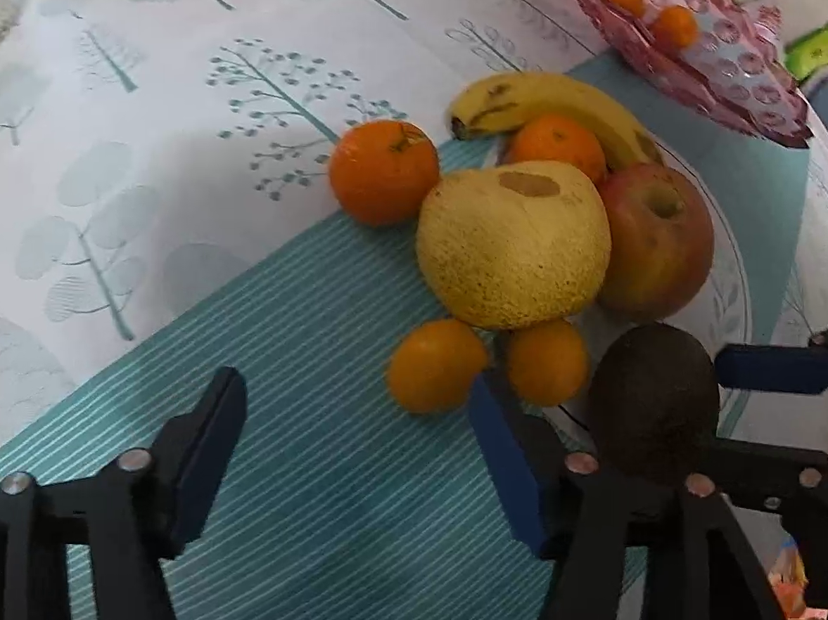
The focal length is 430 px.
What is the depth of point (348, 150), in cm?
16.1
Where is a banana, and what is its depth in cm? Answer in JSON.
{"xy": [501, 102], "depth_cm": 18.7}
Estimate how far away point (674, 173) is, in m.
0.143
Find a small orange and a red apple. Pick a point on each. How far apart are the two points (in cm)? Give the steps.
Small orange: at (383, 166), depth: about 15.6 cm
Red apple: at (661, 226), depth: about 13.3 cm
Offset across the image: about 10.8 cm
Depth offset = 15.6 - 13.3 = 2.3 cm
Total distance = sqrt(offset across the image^2 + depth offset^2) = sqrt(10.8^2 + 2.3^2) = 11.0 cm
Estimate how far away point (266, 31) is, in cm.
22.8
